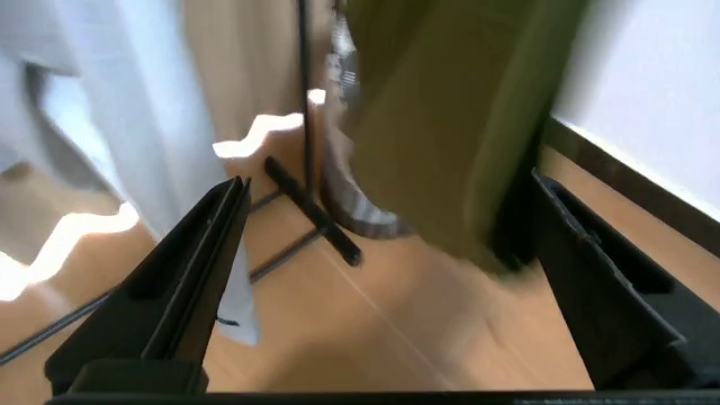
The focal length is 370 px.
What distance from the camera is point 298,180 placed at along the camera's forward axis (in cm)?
97.5

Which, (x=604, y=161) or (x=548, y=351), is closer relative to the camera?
(x=548, y=351)

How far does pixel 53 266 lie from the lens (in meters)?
0.828

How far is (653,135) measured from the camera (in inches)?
38.87

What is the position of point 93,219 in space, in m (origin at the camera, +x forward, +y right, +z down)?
(0.881, -0.620, 0.036)

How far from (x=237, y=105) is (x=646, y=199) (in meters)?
1.182

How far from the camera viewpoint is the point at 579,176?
1.118m

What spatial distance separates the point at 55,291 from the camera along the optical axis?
799mm

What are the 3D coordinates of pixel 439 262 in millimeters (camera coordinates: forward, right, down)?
(894, 210, 141)

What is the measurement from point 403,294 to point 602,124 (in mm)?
802

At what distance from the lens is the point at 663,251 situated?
0.991 meters

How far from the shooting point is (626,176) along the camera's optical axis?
3.553 ft

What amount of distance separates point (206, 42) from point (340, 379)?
2.425ft

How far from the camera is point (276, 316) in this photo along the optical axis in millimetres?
793

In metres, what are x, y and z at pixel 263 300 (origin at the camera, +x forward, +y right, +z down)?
(0.814, -0.196, 0.213)

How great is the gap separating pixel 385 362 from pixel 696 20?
1009 millimetres

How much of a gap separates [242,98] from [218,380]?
635mm

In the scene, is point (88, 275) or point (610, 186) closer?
point (88, 275)

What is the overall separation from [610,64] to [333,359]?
3.412ft

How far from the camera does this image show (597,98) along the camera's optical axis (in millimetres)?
1050
